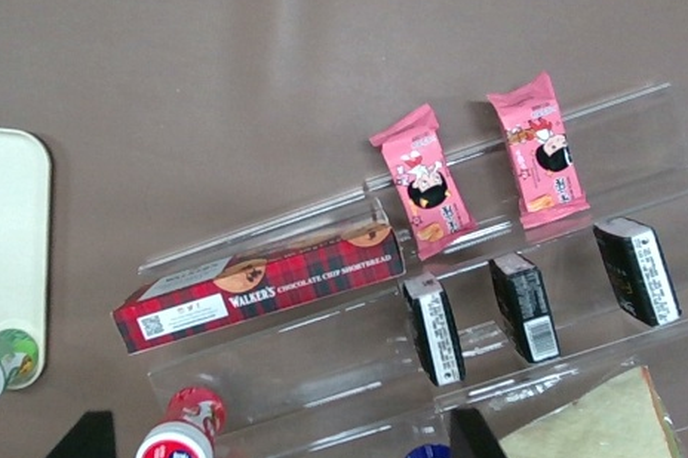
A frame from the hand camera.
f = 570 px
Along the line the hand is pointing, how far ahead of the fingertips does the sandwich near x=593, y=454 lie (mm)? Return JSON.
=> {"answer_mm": 203}
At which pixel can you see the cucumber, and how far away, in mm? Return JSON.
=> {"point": null, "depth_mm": null}
